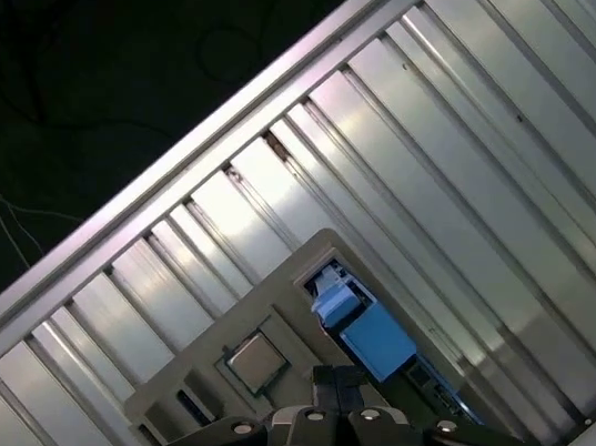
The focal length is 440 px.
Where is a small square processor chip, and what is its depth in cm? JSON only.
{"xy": [255, 363], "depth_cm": 31.9}
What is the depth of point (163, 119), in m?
1.175
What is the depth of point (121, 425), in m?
0.334
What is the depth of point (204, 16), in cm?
118.0
